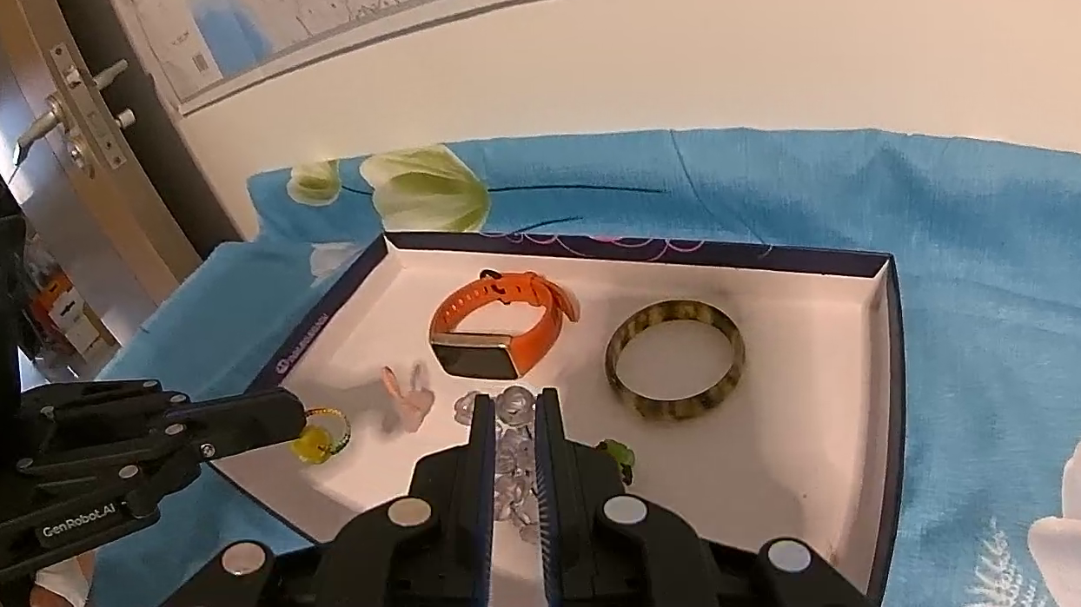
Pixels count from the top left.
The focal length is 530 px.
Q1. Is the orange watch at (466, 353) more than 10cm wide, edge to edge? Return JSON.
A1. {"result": false}

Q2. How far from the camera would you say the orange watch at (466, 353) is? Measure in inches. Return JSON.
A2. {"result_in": 9.7}

